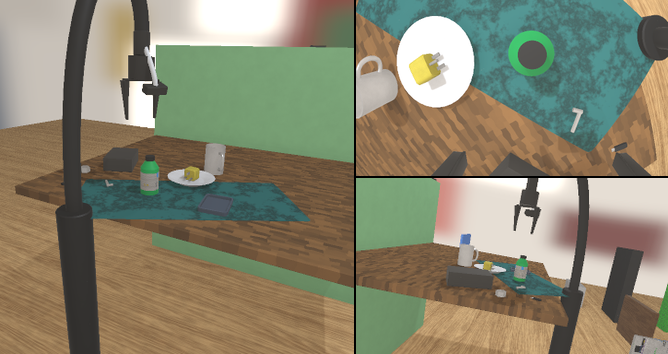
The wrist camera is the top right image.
Operator: Align with the plate: left or right?
(A) left
(B) right
Robot: A
Operator: Where is the charger near (425, 68) left-right relative to the gripper fingers, and how far?
(A) right by 17.3 centimetres
(B) left by 17.3 centimetres
Robot: B
Operator: What's the left-right and up-down distance between where the gripper is pointing and the bottle?
(A) left by 0.5 centimetres and down by 5.4 centimetres
(B) left by 0.5 centimetres and up by 5.4 centimetres
Robot: B
Operator: Which is closest to the gripper fingers — the mug or the hex key?
(A) the mug
(B) the hex key
Robot: B
Operator: How far is the plug near (619, 147) displaced sideways from the gripper fingers?
(A) left by 19.6 centimetres
(B) right by 19.6 centimetres
Robot: B
Operator: Measure how far the charger near (425, 68) sits above or below the gripper's centerline in the wrist view.
(A) up by 3.5 centimetres
(B) down by 3.5 centimetres
Robot: A
Operator: Tell me whether the hand should shift up or down, as the wrist camera sees it, to point at the plate.
(A) up
(B) down
Robot: A
